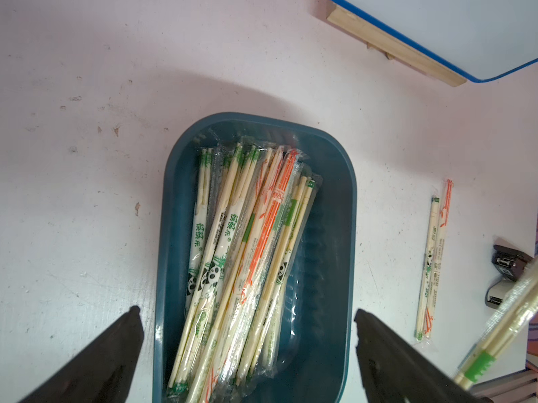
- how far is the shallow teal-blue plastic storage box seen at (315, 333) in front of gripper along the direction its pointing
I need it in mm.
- 89 mm
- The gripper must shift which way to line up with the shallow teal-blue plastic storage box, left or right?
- right
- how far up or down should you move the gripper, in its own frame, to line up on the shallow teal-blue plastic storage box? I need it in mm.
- 138 mm down
